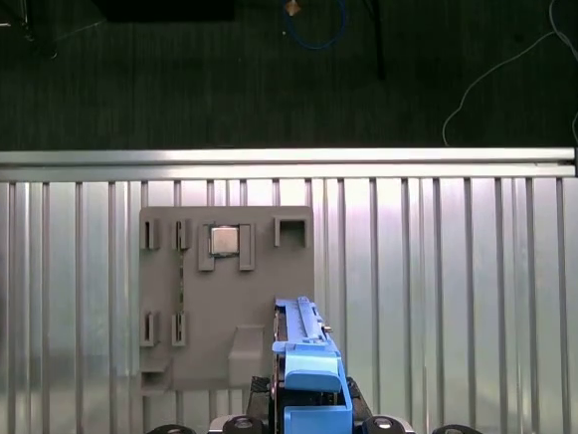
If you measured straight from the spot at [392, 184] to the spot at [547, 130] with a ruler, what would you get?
118 centimetres

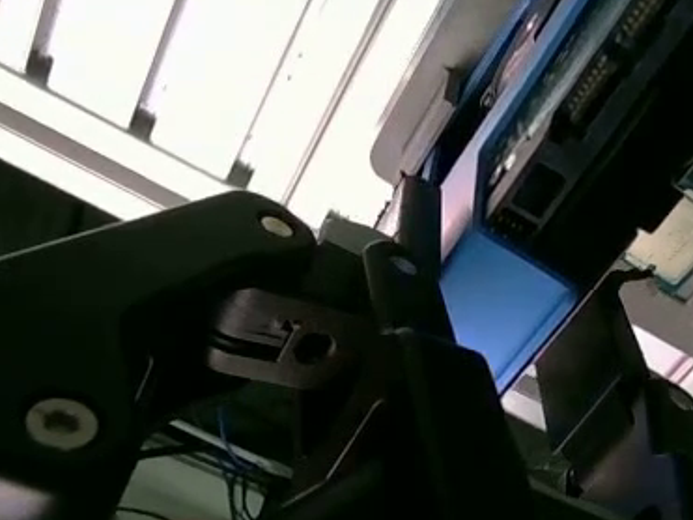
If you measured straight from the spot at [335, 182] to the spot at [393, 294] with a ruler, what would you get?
18 centimetres

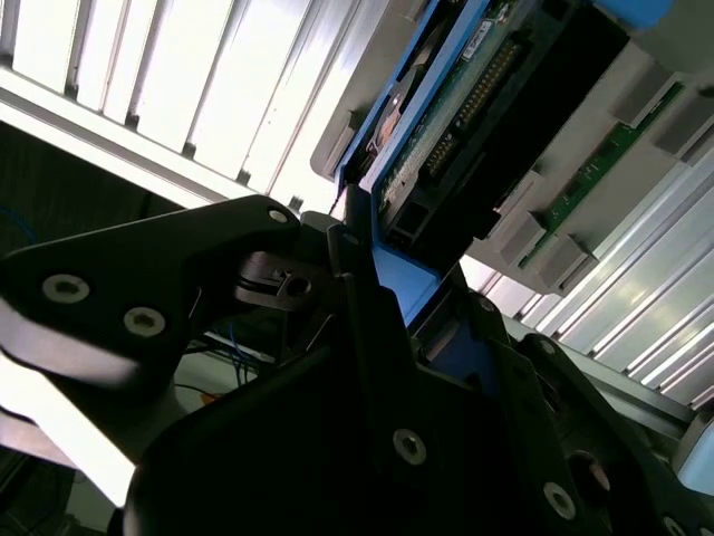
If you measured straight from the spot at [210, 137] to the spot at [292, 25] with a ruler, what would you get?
9 centimetres

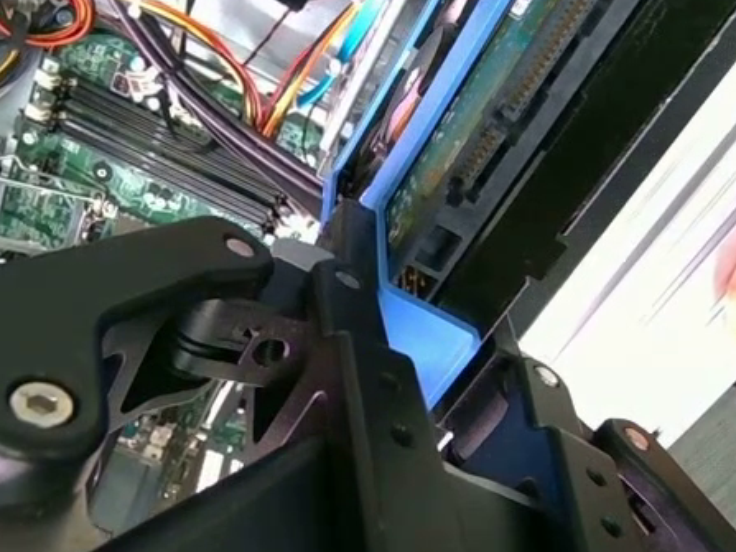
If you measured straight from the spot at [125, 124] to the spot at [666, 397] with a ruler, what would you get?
43 centimetres

